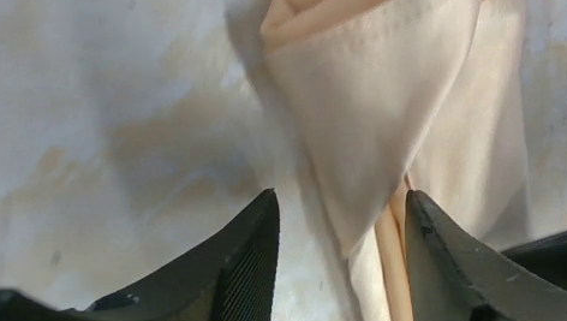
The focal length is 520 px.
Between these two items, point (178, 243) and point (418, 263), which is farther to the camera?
point (178, 243)

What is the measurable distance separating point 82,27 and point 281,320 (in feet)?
0.36

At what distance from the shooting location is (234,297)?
0.09 metres

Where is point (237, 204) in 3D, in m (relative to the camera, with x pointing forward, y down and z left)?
(0.154, 0.013, 0.013)

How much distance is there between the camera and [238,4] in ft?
0.44

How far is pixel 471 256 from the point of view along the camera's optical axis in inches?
3.63

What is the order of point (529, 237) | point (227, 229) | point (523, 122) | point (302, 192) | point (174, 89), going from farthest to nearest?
point (529, 237), point (523, 122), point (302, 192), point (174, 89), point (227, 229)

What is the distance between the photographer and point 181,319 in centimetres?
6.5

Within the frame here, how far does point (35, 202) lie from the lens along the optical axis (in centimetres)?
12.8

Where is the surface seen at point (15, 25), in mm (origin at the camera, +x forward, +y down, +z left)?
(114, -28, 56)

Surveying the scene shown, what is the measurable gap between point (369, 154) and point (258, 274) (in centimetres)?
5.0

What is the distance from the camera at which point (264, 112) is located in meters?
0.15

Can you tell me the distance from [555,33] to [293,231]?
134 mm

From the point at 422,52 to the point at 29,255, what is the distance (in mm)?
110

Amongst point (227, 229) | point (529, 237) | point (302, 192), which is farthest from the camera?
point (529, 237)

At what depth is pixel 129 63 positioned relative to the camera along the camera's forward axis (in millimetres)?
127

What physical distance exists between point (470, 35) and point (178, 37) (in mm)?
80

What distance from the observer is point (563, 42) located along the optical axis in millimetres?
202

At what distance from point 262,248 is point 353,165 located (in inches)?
1.63

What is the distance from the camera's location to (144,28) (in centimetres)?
12.6

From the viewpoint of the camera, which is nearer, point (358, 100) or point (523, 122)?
point (358, 100)

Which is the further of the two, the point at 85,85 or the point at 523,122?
the point at 523,122

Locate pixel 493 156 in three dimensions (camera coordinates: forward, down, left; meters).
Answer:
(0.189, -0.001, -0.080)
